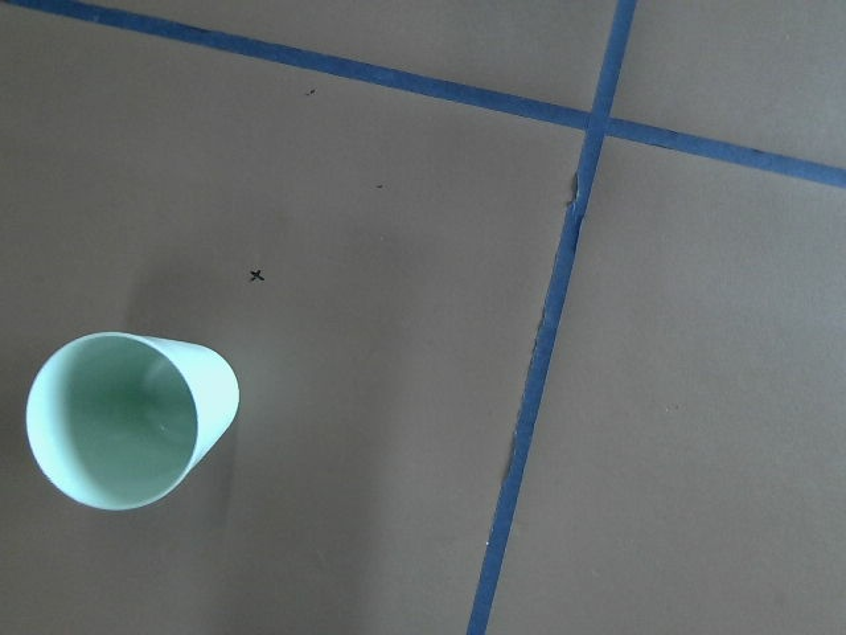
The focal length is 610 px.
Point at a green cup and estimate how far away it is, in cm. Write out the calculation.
Pixel: (116, 418)
Edges: (117, 511), (142, 336)
Apparent size = √((142 - 117)² + (511 - 336)²) = 177 px
Actual size ≈ 8.7 cm
Distance = focal length × actual size / apparent size = 610 × 8.7 / 177 = 30.0 cm
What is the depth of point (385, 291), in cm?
33.8
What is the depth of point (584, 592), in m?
0.34
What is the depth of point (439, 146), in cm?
33.6
